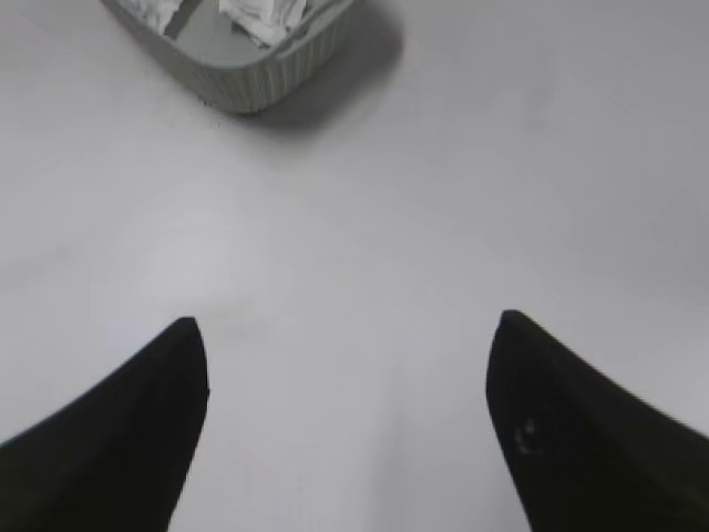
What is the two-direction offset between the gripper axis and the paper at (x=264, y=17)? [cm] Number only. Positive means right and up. (-5.5, +6.1)
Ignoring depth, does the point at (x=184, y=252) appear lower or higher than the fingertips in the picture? higher
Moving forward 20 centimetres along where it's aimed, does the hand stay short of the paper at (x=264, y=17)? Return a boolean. true
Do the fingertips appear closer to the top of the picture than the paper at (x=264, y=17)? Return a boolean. false
